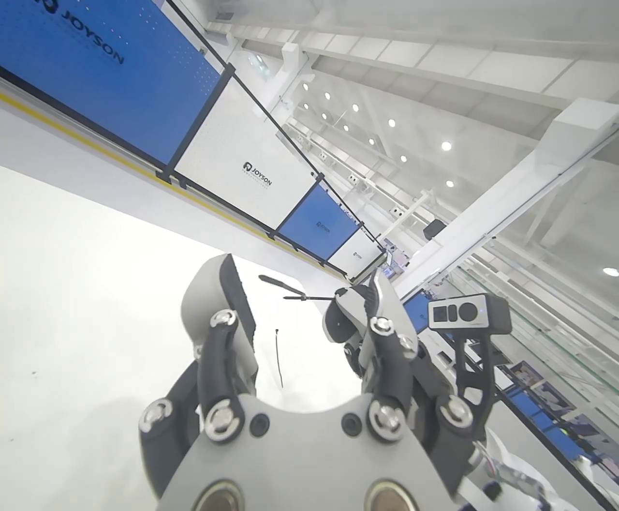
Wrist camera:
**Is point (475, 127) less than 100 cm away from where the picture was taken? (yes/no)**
no

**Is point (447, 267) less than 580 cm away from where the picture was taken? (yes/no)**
yes

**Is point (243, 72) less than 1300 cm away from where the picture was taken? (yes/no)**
yes

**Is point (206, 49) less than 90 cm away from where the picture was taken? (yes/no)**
no

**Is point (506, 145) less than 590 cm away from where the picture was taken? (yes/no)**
yes

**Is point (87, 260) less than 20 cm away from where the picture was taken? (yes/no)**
no

